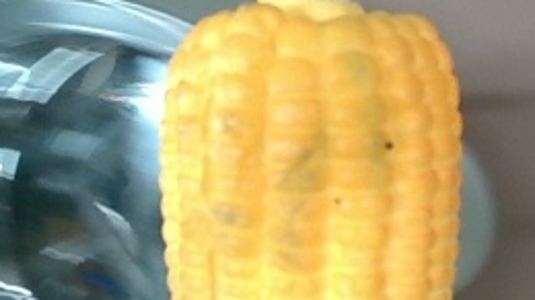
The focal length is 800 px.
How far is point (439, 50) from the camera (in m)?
0.130
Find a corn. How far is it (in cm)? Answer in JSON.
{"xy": [311, 122], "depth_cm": 11.6}
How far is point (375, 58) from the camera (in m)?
0.120
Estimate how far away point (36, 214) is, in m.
0.333
